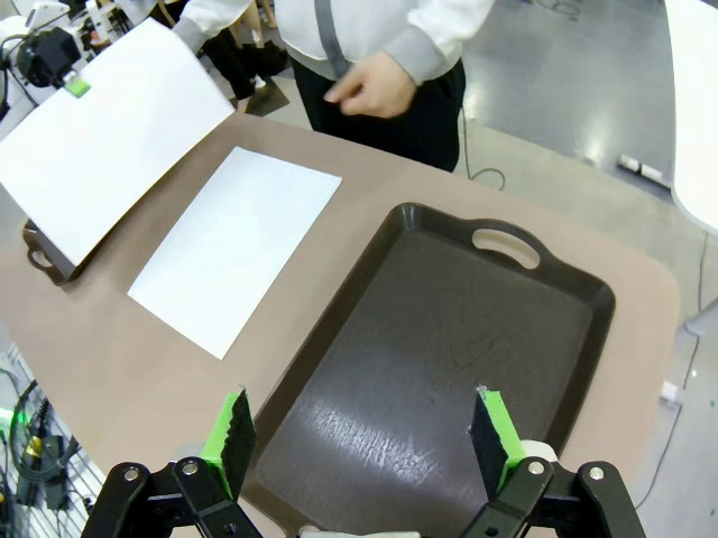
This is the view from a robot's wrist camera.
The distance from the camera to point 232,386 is forty-five centimetres.
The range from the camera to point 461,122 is one hundred eighty-one centimetres.
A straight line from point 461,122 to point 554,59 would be ninety-one centimetres long.
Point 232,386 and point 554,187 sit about one hundred sixty centimetres from each other.
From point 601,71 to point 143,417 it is two hundred sixty-eight centimetres.
